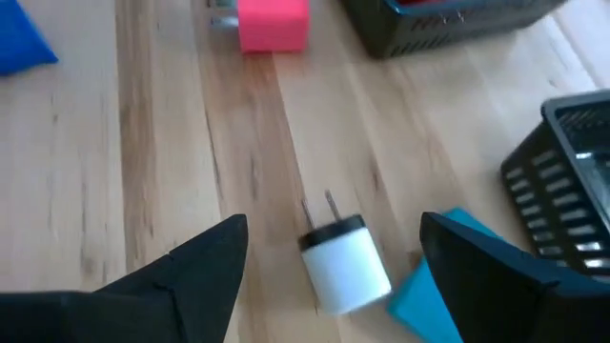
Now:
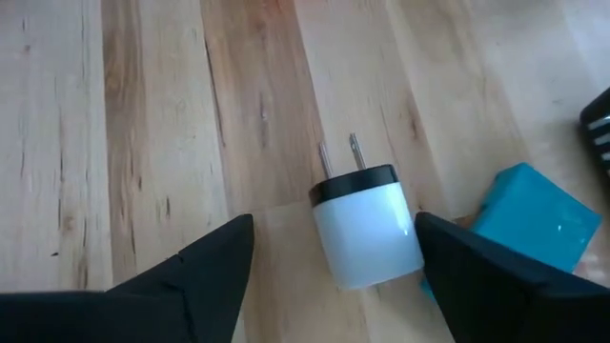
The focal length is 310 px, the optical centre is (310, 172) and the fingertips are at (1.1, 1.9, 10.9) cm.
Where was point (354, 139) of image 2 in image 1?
[329, 193]
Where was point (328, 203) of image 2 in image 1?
[314, 248]
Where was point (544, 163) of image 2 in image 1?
[476, 206]
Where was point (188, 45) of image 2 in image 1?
[191, 114]
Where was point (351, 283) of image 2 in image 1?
[337, 310]
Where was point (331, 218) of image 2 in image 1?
[317, 260]
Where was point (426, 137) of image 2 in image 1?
[385, 189]
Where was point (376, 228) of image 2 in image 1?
[353, 265]
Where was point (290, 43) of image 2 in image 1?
[275, 111]
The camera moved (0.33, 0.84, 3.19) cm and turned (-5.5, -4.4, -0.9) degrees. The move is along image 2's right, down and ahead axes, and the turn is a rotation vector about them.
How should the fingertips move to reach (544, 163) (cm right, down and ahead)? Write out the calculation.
Same point in image 1: (476, 206)
Lens distortion: small
Without the rotation = (476, 206) rotated by (5.5, 4.4, 0.9) degrees = (506, 180)
Shift in x = 506 - 544 = -38 px
Pixels from centre = 506 - 310 = 196 px
Depth = (focal length * move right - pixels from centre * move ahead) / shift = (310 * 0.33 - 196 * 3.19) / (-38) = (102.3 - 625.24) / (-38) = -522.94 / (-38) = 13.8 cm
Right of the camera: about 10.6 cm
Down from the camera: about -0.4 cm
Offset = (right, down, depth) - fingertips = (10.6, -0.4, 13.8) - (1.1, 1.9, 10.9) = (9.5, -2.3, 2.9) cm
Would the fingertips close on that exact spot? no
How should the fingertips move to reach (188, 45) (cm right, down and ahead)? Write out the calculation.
Same point in image 1: (191, 114)
Lens distortion: small
Without the rotation = (191, 114) rotated by (5.5, 4.4, 0.9) degrees = (216, 83)
Shift in y = 83 - 45 = 38 px
Pixels from centre = 83 - 172 = -89 px
Depth = (focal length * move down - pixels from centre * move ahead) / shift = (310 * 0.84 - (-89) * 3.19) / 38 = (260.4 - (-283.91)) / 38 = 544.31 / 38 = 14.3 cm
Right of the camera = (x - centre x) * depth / focal length = (188 - 310) * 14.3 / 310 = -5.6 cm
Down from the camera = (y - centre y) * depth / focal length = (45 - 172) * 14.3 / 310 = -5.9 cm
Offset = (right, down, depth) - fingertips = (-5.6, -5.9, 14.3) - (1.1, 1.9, 10.9) = (-6.7, -7.8, 3.4) cm
Would the fingertips close on that exact spot? no
